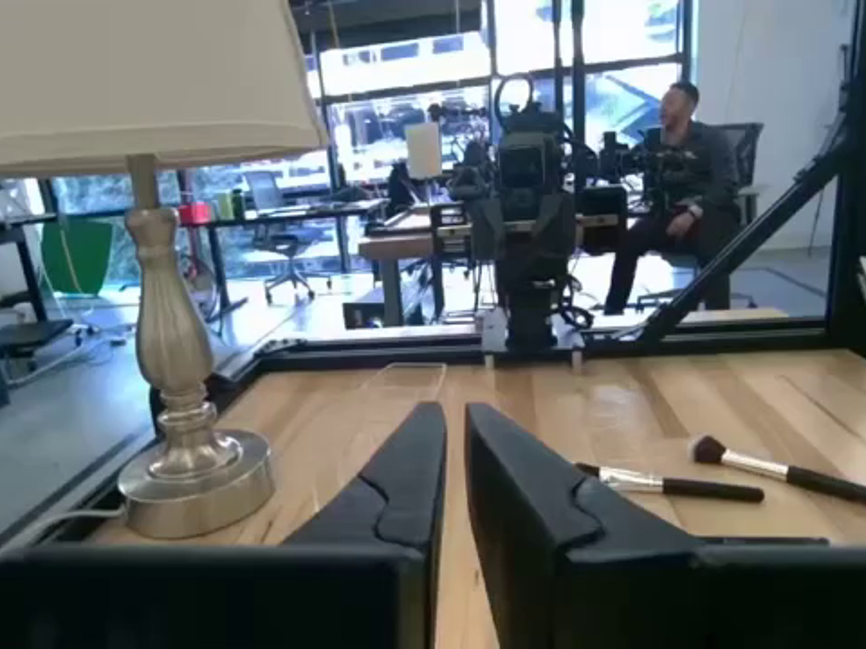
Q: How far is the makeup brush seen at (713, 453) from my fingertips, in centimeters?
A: 44.2 cm
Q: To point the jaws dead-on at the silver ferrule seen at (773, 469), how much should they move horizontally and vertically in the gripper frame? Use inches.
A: Right: 10.8 in; down: 7.8 in
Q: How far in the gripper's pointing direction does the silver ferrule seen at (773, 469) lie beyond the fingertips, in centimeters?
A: 28.9 cm
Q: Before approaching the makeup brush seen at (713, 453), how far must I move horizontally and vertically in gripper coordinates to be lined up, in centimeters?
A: Right: 24.1 cm; down: 19.9 cm
